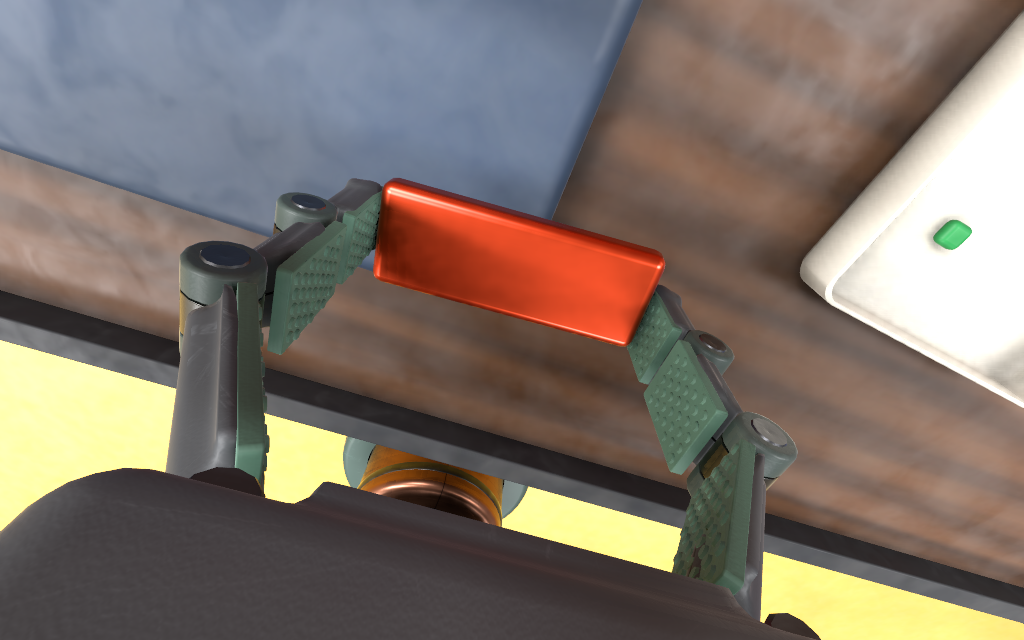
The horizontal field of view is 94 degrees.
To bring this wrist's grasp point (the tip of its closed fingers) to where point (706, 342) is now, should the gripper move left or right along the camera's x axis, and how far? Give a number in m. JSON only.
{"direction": "right", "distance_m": 0.061}

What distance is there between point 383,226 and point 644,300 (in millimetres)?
94

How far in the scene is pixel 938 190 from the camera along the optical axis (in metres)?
0.26

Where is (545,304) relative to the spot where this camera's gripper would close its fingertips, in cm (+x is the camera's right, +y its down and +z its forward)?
(1.2, 0.8, 0.2)

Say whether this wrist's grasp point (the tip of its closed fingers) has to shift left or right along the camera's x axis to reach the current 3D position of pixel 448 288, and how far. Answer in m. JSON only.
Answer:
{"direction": "left", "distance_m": 0.023}

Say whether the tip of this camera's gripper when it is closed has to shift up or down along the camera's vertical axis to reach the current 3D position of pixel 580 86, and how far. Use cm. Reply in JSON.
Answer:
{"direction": "up", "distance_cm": 9.3}

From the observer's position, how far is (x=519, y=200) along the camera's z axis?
24.6cm

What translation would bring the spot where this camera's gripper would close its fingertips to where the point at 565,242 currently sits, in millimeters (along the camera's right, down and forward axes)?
(18, -12, -10)

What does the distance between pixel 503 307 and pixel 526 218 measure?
0.110 ft

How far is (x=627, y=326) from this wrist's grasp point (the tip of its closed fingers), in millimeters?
45

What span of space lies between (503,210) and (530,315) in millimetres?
39

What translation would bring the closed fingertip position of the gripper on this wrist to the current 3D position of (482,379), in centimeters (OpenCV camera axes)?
(-2.1, 5.6, 17.0)

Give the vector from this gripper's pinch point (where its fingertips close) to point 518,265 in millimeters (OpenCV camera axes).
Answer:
(2, -5, -5)

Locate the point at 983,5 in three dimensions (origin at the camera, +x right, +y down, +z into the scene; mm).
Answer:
(219, -146, 221)

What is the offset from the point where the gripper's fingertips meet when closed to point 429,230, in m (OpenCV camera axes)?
(-0.028, -0.016, -0.008)

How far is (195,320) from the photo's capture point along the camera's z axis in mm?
93

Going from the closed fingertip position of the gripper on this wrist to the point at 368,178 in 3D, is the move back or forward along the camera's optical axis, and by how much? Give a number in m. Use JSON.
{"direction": "forward", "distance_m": 0.073}

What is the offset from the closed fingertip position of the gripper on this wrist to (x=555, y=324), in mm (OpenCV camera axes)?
(16, 16, 5)

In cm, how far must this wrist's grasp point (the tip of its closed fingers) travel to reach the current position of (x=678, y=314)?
5.9

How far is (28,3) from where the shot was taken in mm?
209
